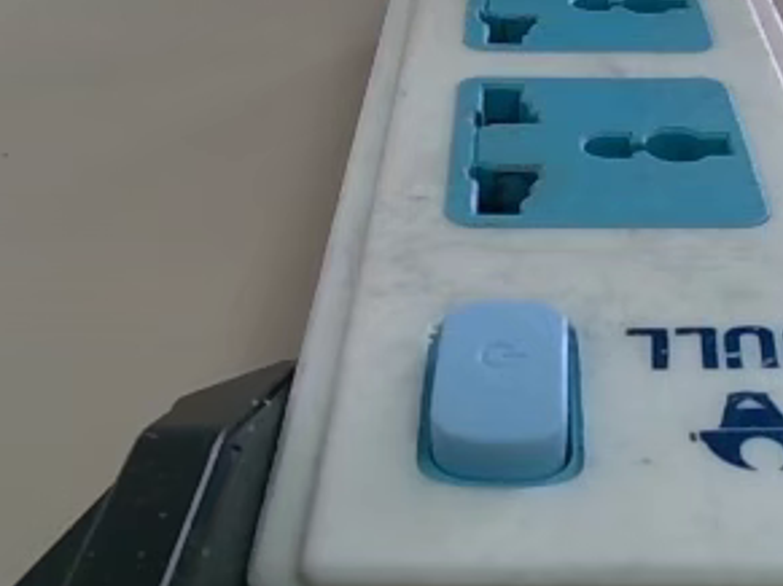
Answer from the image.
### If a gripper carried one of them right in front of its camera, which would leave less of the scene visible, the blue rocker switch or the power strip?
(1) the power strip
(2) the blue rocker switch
(1)

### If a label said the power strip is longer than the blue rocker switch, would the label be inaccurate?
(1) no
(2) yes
(1)

